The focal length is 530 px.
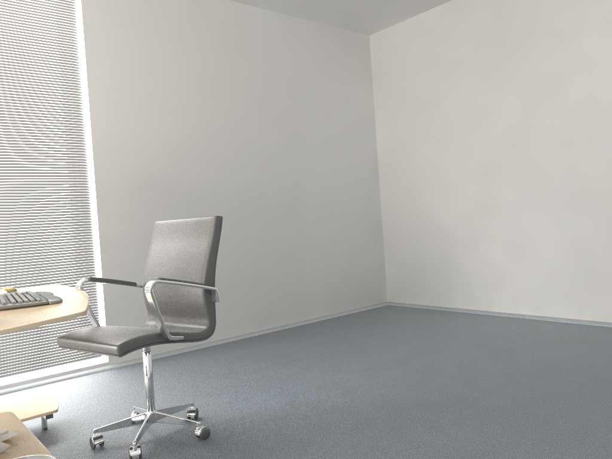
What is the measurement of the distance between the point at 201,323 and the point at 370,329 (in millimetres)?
2375

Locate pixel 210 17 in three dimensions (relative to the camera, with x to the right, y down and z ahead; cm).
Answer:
(-83, -183, 457)

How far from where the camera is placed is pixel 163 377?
3590 mm

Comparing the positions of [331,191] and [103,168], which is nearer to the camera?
[103,168]

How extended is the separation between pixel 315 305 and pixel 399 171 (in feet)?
5.56

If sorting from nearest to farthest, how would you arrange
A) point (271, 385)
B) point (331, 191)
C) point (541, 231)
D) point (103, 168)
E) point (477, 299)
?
1. point (271, 385)
2. point (103, 168)
3. point (541, 231)
4. point (477, 299)
5. point (331, 191)

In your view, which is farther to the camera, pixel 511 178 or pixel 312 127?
pixel 312 127

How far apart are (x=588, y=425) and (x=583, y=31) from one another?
125 inches

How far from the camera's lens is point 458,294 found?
5196 mm

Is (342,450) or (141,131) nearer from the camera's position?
(342,450)

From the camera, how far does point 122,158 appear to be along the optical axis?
4.04 metres

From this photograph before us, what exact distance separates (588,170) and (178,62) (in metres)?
3.42

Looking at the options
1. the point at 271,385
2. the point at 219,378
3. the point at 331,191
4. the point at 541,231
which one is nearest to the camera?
the point at 271,385

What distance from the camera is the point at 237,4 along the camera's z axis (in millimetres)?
4759

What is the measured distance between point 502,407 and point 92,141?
323cm

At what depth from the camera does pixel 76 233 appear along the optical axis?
12.7ft

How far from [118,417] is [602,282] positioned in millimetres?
3648

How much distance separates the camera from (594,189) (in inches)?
165

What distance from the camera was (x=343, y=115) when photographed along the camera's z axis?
5573 mm

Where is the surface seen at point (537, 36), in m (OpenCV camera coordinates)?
(1.94, -1.62, 4.45)

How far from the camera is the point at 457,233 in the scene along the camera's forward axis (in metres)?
5.16

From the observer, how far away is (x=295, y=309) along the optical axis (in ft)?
16.6

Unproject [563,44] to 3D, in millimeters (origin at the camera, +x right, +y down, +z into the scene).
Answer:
(2086, -1496, 4286)
